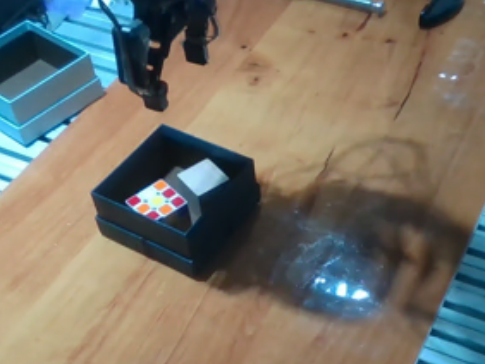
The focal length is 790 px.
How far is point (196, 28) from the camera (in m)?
0.82
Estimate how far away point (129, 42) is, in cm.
71.9
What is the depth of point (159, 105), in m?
0.79
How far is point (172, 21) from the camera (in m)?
0.75
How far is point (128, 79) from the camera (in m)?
0.75
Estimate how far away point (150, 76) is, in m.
0.76
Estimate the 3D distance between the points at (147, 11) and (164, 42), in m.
0.04
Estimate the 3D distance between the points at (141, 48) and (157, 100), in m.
0.07
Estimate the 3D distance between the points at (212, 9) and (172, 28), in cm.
8.6
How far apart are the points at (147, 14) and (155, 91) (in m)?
0.08
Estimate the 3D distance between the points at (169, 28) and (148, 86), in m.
0.06
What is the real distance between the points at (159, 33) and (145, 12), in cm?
2.7
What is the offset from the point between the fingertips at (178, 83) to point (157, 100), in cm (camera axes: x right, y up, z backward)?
-1.5, -2.6, 4.1
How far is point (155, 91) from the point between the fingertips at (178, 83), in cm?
5.5
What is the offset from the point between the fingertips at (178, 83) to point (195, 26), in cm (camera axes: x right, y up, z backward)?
1.9, 5.8, 0.6
